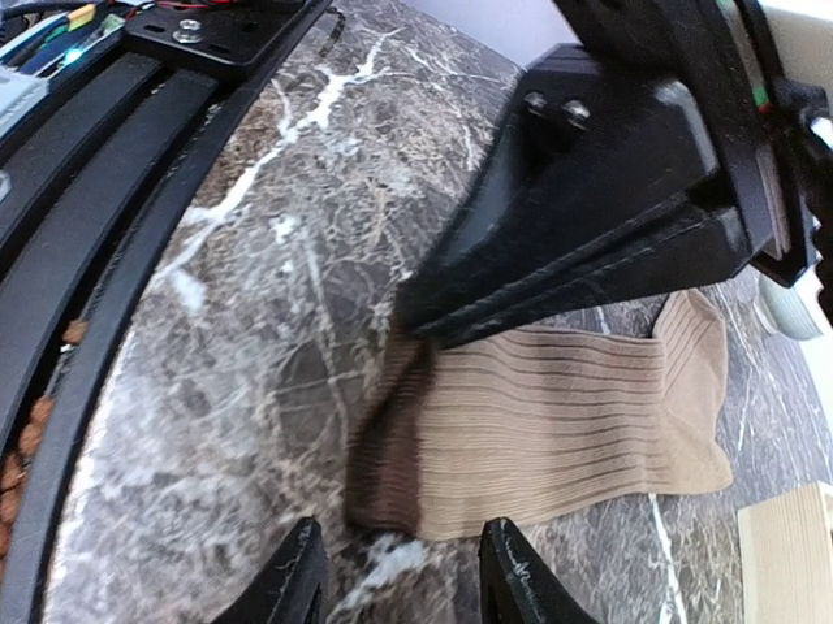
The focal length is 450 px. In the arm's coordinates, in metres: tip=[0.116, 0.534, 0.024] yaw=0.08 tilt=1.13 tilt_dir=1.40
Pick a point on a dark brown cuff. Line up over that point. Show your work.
Dark brown cuff: pixel (392, 455)
Going straight down, the gripper lands at: (379, 544)
Gap right in the picture ≈ 0.002 m
Gap up in the picture ≈ 0.025 m
Picture right, in the arm's axes = (cos(yaw), sin(yaw)) = (cos(0.08), sin(0.08)) = (0.997, 0.080)
Picture up, in the arm's axes = (-sin(yaw), cos(yaw)) = (-0.080, 0.997)
Move = gap right * picture right + gap up * picture up = 0.002 * (0.997, 0.080) + 0.025 * (-0.080, 0.997) = (0.000, 0.025) m
New position = tip + move = (0.116, 0.534) + (0.000, 0.025) = (0.116, 0.559) m
Distance to move = sqrt(0.000^2 + 0.025^2) = 0.025 m
Lined up to begin with (within 0.02 m)? 0.025 >= 0.02, so no
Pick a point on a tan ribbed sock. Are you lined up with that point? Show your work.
Tan ribbed sock: pixel (573, 416)
Going straight down, the gripper lands at: (379, 544)
Gap right in the picture ≈ 0.078 m
Gap up in the picture ≈ 0.048 m
Picture right, in the arm's axes = (cos(yaw), sin(yaw)) = (cos(0.08), sin(0.08)) = (0.997, 0.080)
Picture up, in the arm's axes = (-sin(yaw), cos(yaw)) = (-0.080, 0.997)
Move = gap right * picture right + gap up * picture up = 0.078 * (0.997, 0.080) + 0.048 * (-0.080, 0.997) = (0.074, 0.054) m
New position = tip + move = (0.116, 0.534) + (0.074, 0.054) = (0.190, 0.588) m
Distance to move = sqrt(0.074^2 + 0.054^2) = 0.092 m
Lined up (within 0.02 m)? 0.092 >= 0.02, so no
